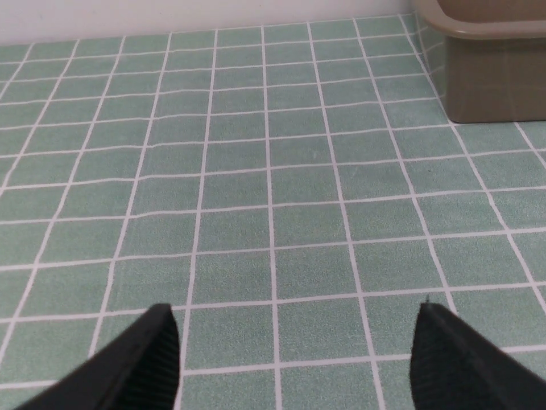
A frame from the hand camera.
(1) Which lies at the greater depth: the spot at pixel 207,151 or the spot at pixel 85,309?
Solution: The spot at pixel 207,151.
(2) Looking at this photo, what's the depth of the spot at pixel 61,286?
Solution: 31.5 centimetres.
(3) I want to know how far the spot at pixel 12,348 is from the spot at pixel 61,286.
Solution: 4.4 centimetres.
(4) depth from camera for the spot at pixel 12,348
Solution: 28.5 centimetres.
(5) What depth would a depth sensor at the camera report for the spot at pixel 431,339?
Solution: 10.4 centimetres.
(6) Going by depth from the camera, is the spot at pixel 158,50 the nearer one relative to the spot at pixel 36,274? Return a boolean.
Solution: False
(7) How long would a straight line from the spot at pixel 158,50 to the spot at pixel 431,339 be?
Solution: 48.4 centimetres.
